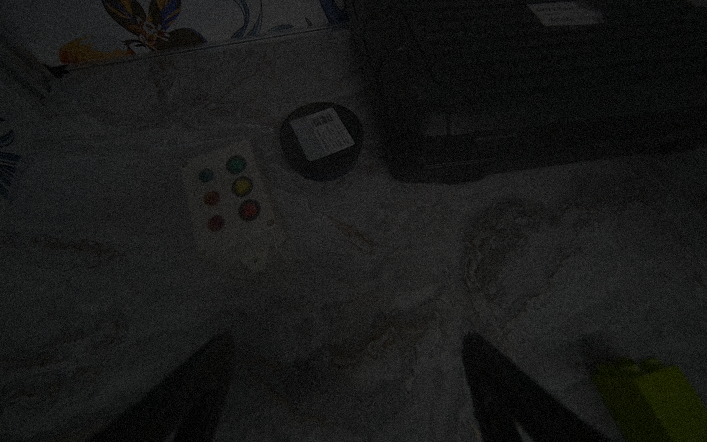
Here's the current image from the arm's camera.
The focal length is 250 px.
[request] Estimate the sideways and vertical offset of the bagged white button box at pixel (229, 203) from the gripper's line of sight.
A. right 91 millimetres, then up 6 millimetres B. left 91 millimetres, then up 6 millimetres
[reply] B. left 91 millimetres, then up 6 millimetres
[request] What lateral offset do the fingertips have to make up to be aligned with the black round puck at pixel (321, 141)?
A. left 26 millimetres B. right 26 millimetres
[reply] A. left 26 millimetres
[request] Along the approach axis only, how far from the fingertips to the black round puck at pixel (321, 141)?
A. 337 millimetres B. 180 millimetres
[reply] B. 180 millimetres
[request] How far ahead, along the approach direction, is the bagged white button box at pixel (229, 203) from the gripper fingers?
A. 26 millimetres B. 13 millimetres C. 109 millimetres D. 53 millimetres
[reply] C. 109 millimetres
